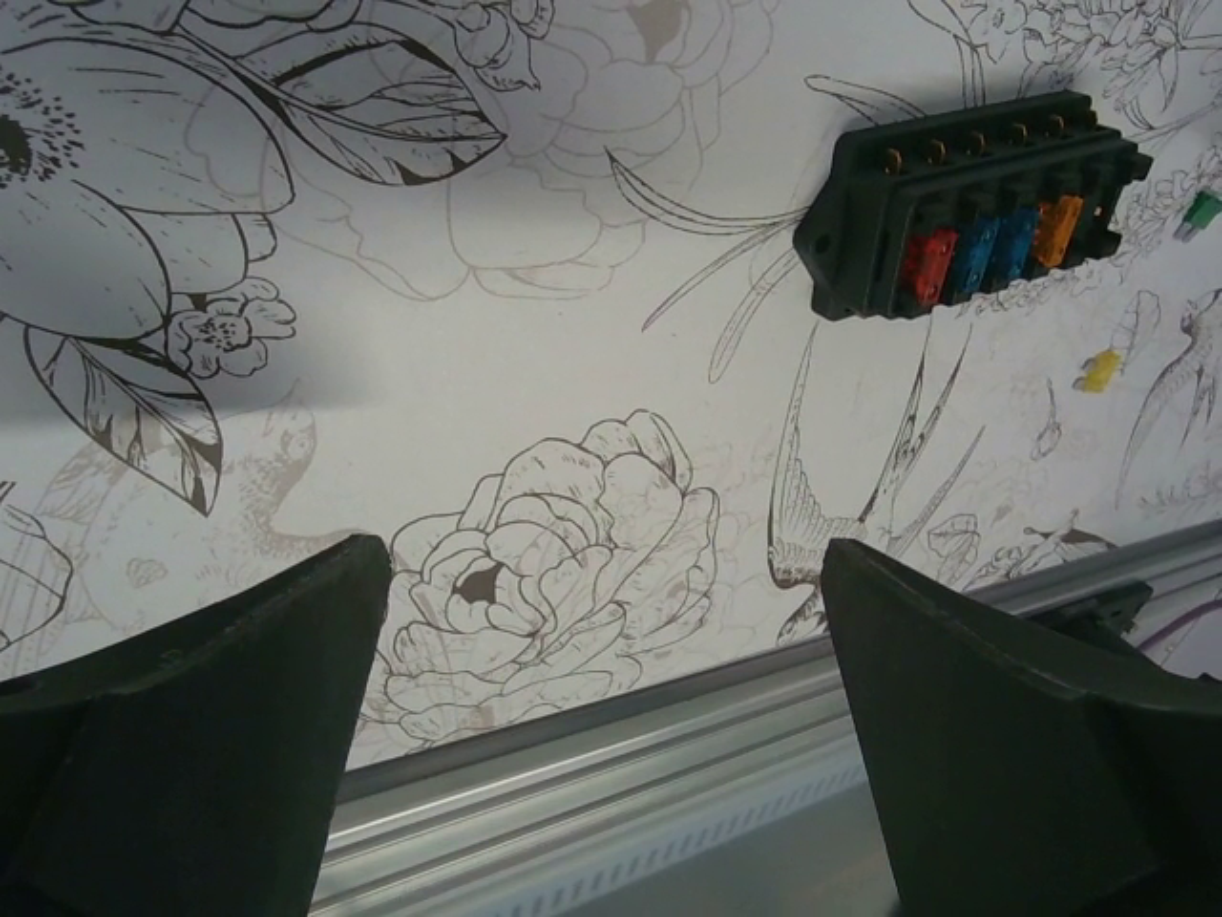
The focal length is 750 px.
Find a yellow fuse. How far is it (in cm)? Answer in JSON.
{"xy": [1058, 218], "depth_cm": 20.2}
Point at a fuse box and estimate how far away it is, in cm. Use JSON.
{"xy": [940, 209], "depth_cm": 18.3}
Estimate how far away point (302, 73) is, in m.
0.132
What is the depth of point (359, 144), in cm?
14.3
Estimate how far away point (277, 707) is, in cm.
10.2
